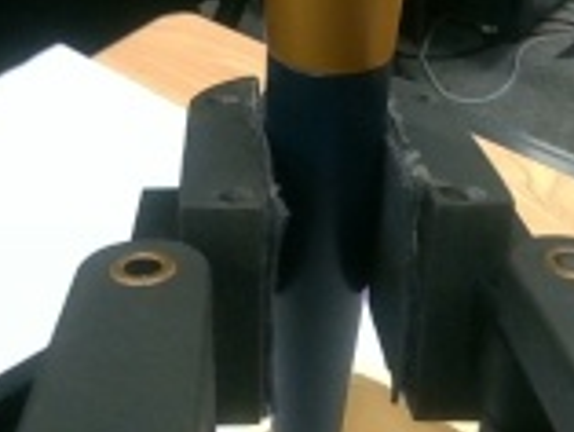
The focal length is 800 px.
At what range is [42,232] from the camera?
42.1cm

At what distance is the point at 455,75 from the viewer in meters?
1.643

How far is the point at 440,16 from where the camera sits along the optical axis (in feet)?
5.439

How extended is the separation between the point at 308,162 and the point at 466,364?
28mm

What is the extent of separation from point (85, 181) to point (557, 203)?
25.7 centimetres

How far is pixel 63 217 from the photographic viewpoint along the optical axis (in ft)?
1.401

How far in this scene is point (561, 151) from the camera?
1.444 m

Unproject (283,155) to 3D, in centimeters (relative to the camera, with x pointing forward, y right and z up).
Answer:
(9.3, -0.1, 0.7)

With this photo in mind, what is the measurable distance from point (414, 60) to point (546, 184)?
1.307 meters

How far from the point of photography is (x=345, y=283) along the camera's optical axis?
0.328 feet

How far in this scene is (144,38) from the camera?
58.6cm

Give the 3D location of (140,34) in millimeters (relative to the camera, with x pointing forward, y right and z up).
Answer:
(593, -111, 138)

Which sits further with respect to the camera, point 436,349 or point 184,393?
point 436,349

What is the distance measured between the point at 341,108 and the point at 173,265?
2.7 centimetres

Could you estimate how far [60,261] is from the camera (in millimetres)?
403

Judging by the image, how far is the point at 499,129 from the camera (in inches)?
59.20

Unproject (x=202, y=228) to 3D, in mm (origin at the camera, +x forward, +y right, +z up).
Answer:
(79, -8, -1)

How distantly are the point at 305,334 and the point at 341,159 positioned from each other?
2.5 cm

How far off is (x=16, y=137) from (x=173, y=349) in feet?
1.484

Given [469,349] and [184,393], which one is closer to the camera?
[184,393]
